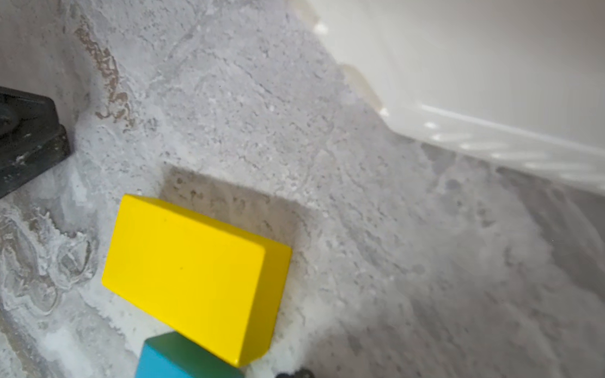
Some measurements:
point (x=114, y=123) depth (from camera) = 16 cm
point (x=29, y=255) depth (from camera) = 17 cm
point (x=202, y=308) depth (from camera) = 10 cm
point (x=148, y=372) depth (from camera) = 11 cm
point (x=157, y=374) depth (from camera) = 11 cm
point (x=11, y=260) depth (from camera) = 18 cm
